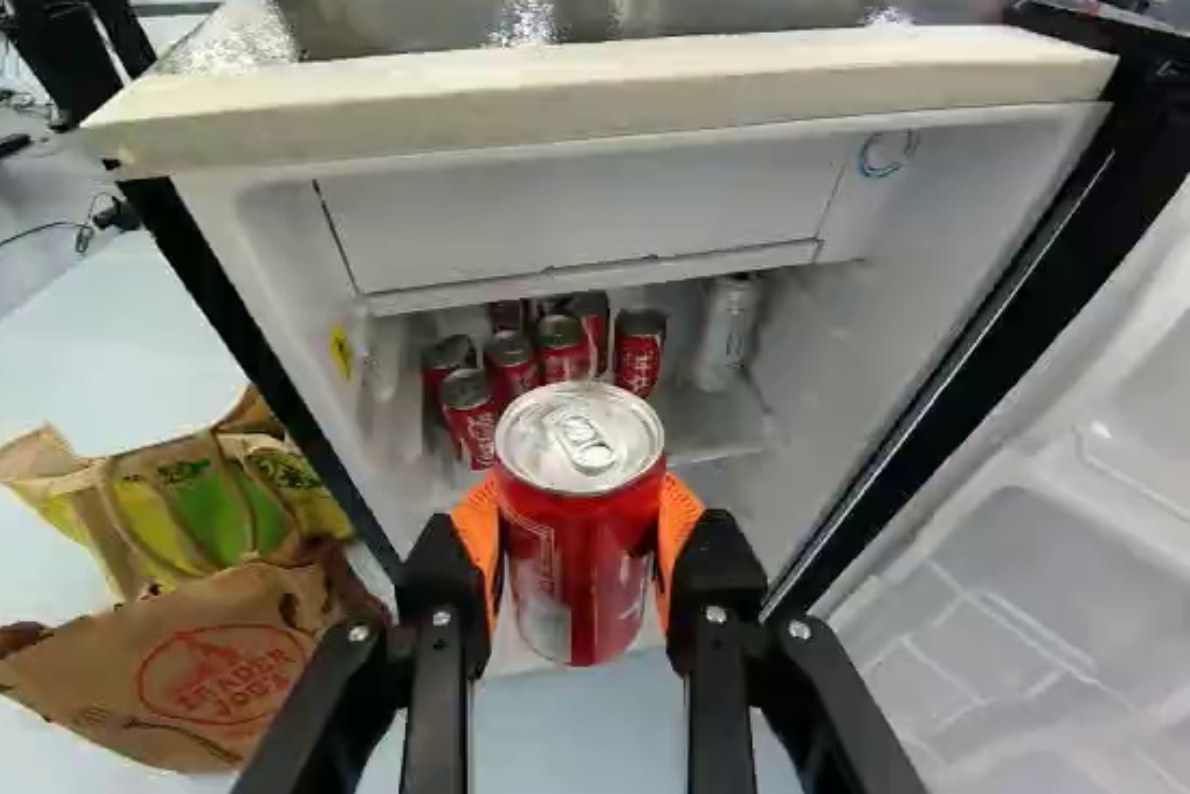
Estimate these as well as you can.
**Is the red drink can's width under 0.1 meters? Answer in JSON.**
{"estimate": true}

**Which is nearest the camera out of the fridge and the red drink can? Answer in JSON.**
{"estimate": "red drink can"}

